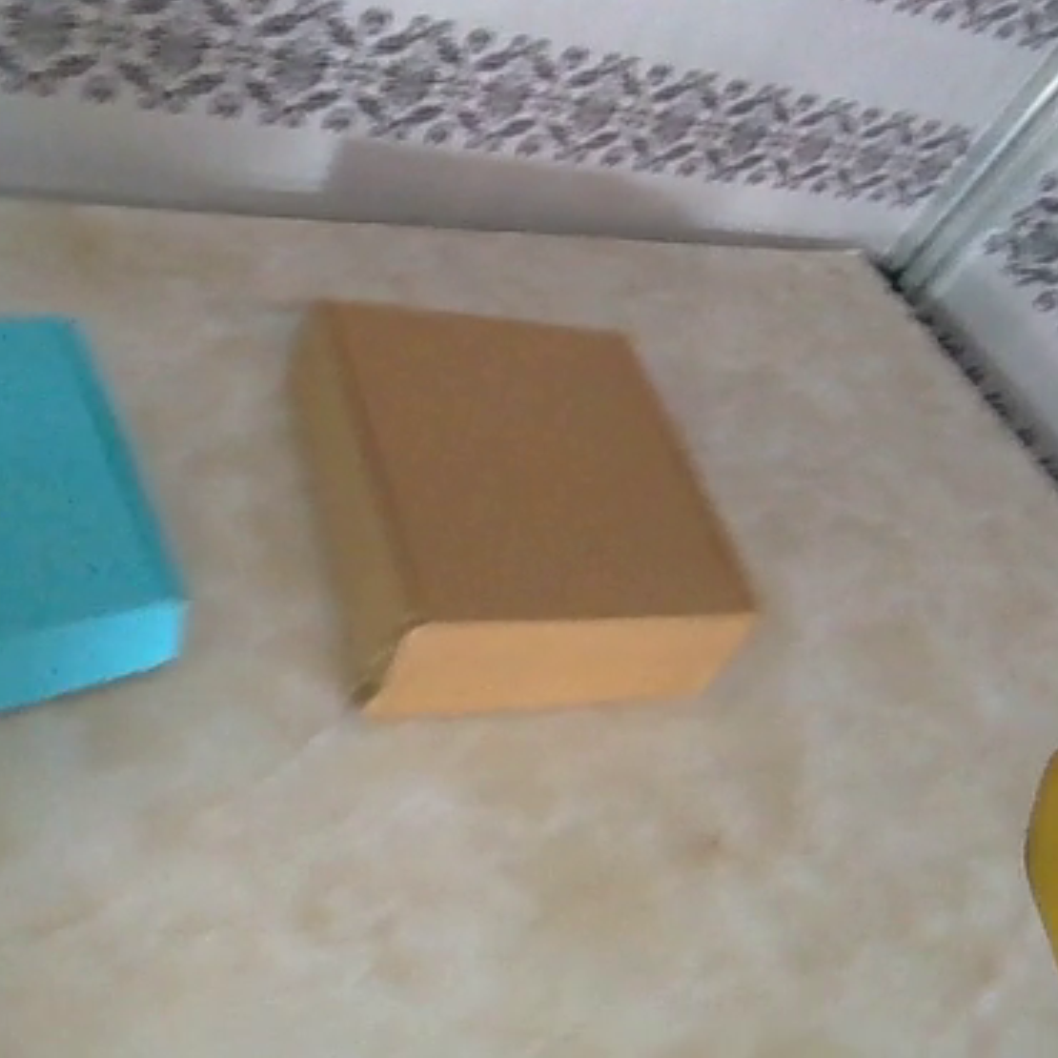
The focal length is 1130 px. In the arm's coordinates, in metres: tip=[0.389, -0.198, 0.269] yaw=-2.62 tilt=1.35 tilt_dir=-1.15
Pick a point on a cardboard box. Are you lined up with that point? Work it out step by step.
Cardboard box: at (527, 544)
Spot straight below the gripper: below the picture
Offset right in the picture ≈ 0.107 m
Offset up in the picture ≈ 0.223 m
Picture right, in the arm's axes = (cos(yaw), sin(yaw)) = (cos(-2.62), sin(-2.62)) = (-0.867, -0.498)
Picture up, in the arm's axes = (-sin(yaw), cos(yaw)) = (0.498, -0.867)
Move = offset right · picture right + offset up · picture up = 0.107 · (-0.867, -0.498) + 0.223 · (0.498, -0.867) = (0.018, -0.247) m
Target = tip + move = (0.389, -0.198) + (0.018, -0.247) = (0.407, -0.445) m
Distance to move = √(0.018² + (-0.247)²) = 0.248 m
Lined up (within 0.02 m)? 0.248 ≥ 0.02, so no
